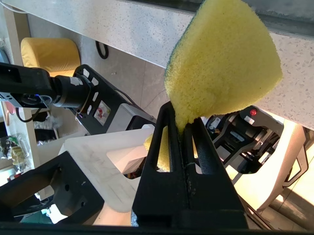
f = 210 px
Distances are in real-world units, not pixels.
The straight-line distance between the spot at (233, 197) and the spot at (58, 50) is 239.7 cm.
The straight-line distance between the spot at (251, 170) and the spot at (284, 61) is 89.2 cm.
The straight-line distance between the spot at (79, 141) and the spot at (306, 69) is 31.0 cm.
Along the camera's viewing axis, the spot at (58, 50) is 212.6 cm out.
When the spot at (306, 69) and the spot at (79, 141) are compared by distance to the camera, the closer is the spot at (306, 69).
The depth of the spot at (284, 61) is 25.8 cm.
